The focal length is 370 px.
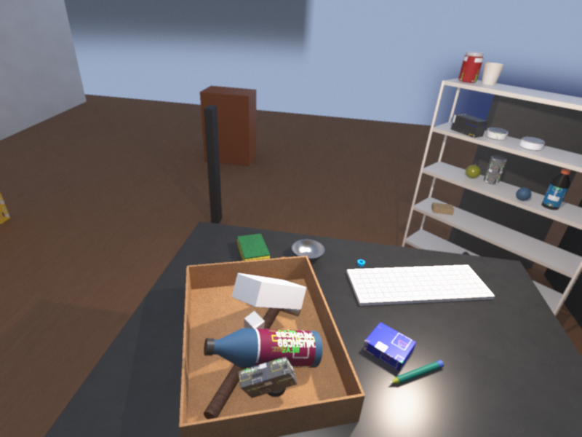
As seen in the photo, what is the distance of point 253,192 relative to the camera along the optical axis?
2972mm

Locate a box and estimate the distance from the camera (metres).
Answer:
[389, 346], 0.778 metres

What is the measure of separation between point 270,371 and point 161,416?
209 millimetres

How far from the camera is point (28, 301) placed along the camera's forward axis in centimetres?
182.1

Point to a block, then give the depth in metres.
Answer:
[254,321], 0.762 metres

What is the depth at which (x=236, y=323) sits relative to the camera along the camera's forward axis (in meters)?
0.843

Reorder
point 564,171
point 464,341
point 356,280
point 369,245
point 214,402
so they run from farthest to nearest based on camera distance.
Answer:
1. point 564,171
2. point 369,245
3. point 356,280
4. point 464,341
5. point 214,402

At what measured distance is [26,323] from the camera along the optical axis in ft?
5.584

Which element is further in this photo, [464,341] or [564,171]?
[564,171]

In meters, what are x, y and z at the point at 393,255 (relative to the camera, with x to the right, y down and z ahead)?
(0.308, 0.110, 1.111)

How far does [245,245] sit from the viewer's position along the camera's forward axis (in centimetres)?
105.9

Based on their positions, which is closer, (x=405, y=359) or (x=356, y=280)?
(x=405, y=359)

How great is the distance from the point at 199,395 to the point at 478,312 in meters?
0.680

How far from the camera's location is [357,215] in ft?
8.958

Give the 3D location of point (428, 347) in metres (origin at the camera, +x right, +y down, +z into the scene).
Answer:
(0.302, 0.283, 0.814)

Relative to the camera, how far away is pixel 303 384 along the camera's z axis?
71.7 centimetres

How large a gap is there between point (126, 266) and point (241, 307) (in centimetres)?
145.4

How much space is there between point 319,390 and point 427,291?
0.406 meters

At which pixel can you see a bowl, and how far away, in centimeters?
[308, 249], 110.1 centimeters

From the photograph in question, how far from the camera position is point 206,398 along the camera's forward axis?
2.232ft
